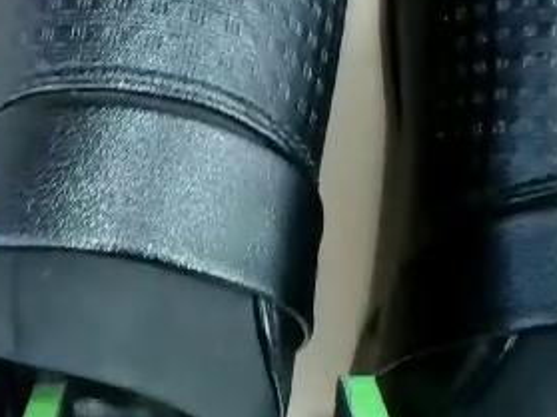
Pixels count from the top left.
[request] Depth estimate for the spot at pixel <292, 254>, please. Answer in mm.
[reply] Roughly 113 mm from the viewpoint.
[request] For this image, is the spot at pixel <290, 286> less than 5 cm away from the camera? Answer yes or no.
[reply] No.
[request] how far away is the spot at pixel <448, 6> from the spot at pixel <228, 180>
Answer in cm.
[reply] Roughly 7.2 cm.
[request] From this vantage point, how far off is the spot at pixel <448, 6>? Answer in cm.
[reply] Looks like 14.9 cm.
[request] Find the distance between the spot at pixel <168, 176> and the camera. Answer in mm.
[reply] Estimated at 103 mm.
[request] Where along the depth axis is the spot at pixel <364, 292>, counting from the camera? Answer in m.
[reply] Roughly 0.210 m from the viewpoint.
